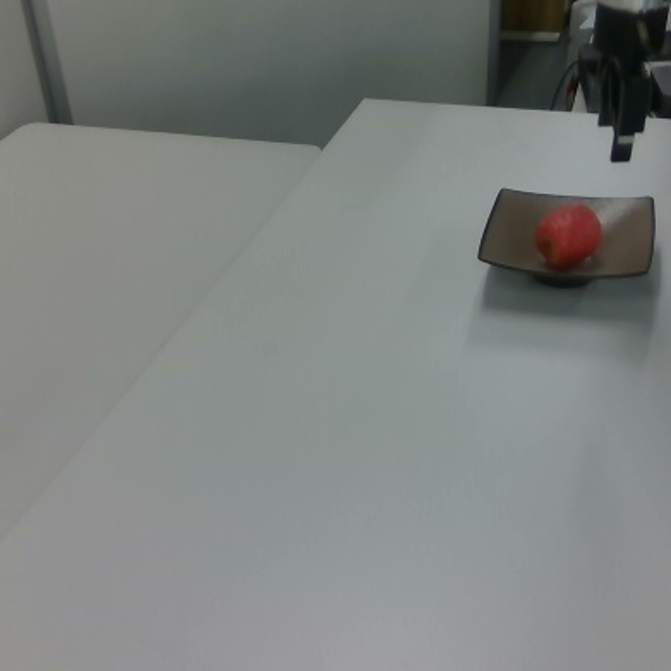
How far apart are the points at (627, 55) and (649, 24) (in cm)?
3.7
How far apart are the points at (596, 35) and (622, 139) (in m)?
0.116
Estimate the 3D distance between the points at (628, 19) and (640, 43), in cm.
2.9
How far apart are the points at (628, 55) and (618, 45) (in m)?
0.016
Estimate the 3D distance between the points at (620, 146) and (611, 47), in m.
0.108
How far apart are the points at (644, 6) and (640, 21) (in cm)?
2.4
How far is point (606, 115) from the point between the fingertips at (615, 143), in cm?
4.6
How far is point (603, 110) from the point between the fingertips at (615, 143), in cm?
4.9
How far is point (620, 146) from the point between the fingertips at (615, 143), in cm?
6.2
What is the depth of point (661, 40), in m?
1.118
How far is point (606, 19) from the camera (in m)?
1.108
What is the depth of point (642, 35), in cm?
110.2
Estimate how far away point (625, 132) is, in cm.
113.3
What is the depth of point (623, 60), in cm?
112.1
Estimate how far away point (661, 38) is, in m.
1.116
